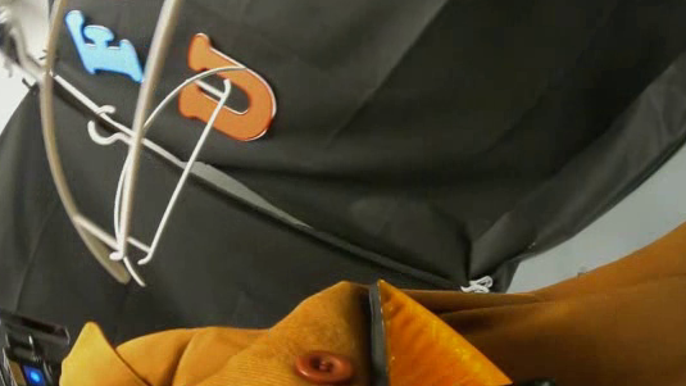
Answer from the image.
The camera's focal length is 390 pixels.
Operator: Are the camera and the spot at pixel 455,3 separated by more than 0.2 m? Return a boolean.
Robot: true
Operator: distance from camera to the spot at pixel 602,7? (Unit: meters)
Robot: 0.515 m
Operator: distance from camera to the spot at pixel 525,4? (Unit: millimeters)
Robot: 546 mm
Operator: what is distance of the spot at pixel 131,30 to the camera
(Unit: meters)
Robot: 0.700 m
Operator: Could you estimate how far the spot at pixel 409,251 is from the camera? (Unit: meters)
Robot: 1.163 m
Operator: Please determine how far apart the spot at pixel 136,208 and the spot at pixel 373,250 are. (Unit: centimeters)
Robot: 68.1 cm
